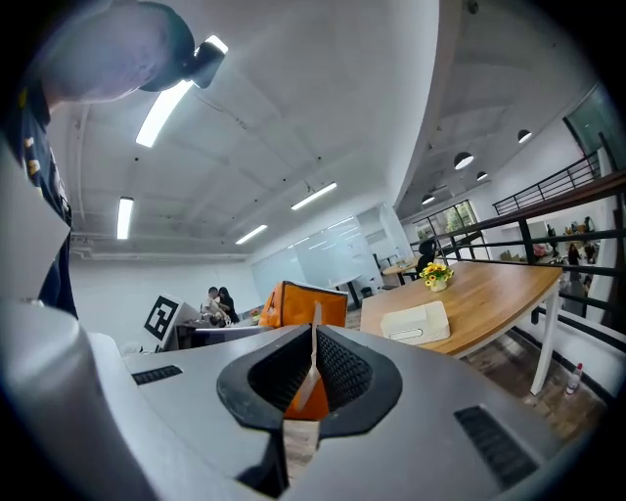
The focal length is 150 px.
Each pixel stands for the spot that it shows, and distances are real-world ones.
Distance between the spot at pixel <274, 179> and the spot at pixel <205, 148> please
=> The spot at pixel <205, 148> lies at a distance from the spot at pixel <274, 179> of about 174 cm.
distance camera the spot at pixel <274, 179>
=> The depth of the spot at pixel <274, 179> is 343 cm.
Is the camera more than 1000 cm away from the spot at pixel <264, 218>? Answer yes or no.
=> no
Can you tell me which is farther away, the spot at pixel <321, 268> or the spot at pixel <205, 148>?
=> Between the spot at pixel <321, 268> and the spot at pixel <205, 148>, the greater distance from the camera belongs to the spot at pixel <321, 268>.
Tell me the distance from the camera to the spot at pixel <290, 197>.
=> The spot at pixel <290, 197> sits 425 cm from the camera.
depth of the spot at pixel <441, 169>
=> The estimated depth of the spot at pixel <441, 169> from the camera is 420 cm.
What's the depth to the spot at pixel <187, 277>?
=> The picture puts the spot at pixel <187, 277> at a depth of 352 cm.
